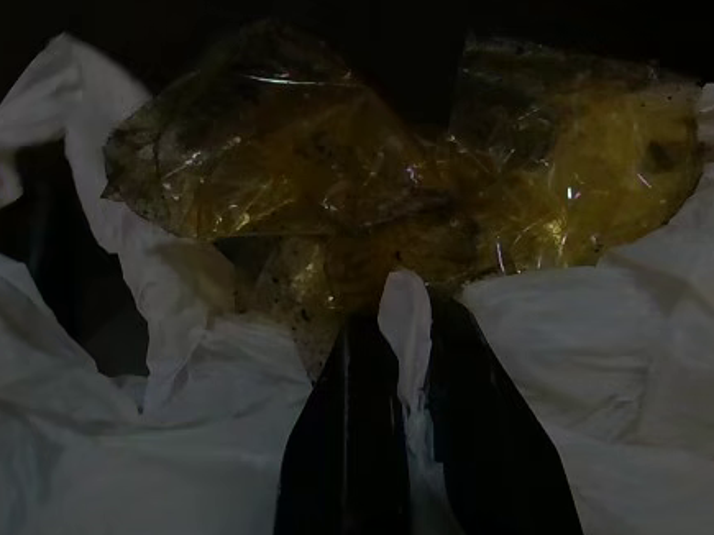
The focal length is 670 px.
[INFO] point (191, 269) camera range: 0.112 metres
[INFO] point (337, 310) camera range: 0.109 metres
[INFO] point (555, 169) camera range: 0.116 metres
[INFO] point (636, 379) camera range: 0.107 metres
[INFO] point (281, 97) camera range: 0.105 metres
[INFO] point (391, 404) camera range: 0.081 metres
